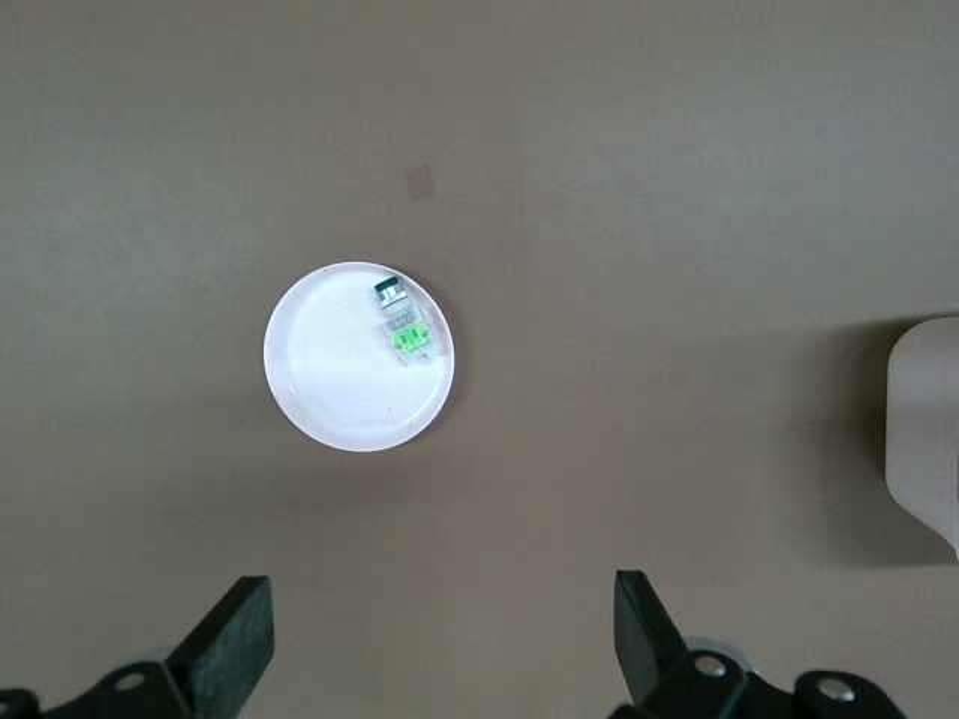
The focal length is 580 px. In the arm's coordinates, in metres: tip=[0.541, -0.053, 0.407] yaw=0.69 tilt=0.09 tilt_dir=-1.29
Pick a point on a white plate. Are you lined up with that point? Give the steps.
White plate: at (337, 378)
Going straight down, the gripper lands at: (488, 358)
Gap right in the image ≈ -0.150 m
Gap up in the image ≈ -0.016 m
Image right, in the arm's axes = (cos(yaw), sin(yaw)) = (cos(0.69), sin(0.69)) = (0.771, 0.637)
Image up, in the arm's axes = (-sin(yaw), cos(yaw)) = (-0.637, 0.771)
Move = gap right × image right + gap up × image up = -0.150 × (0.771, 0.637) + (-0.016) × (-0.637, 0.771) = (-0.105, -0.108) m
New position = tip + move = (0.541, -0.053) + (-0.105, -0.108) = (0.436, -0.161) m
Length of the move = √((-0.105)² + (-0.108)²) = 0.151 m
Lined up (within 0.02 m)? 0.151 ≥ 0.02, so no
